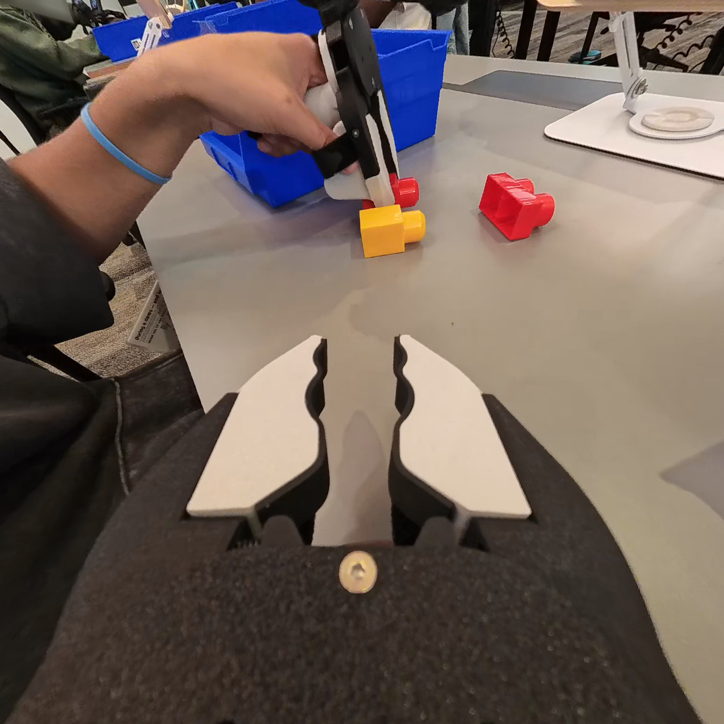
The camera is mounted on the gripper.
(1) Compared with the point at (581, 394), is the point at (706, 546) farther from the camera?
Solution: No
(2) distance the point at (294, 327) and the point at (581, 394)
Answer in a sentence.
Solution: The actual distance between the point at (294, 327) and the point at (581, 394) is close to 206 mm.
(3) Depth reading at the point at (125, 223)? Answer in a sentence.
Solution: The camera sees the point at (125, 223) at a depth of 288 mm.
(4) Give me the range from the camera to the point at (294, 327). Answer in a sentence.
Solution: The point at (294, 327) appears at a camera distance of 253 mm.
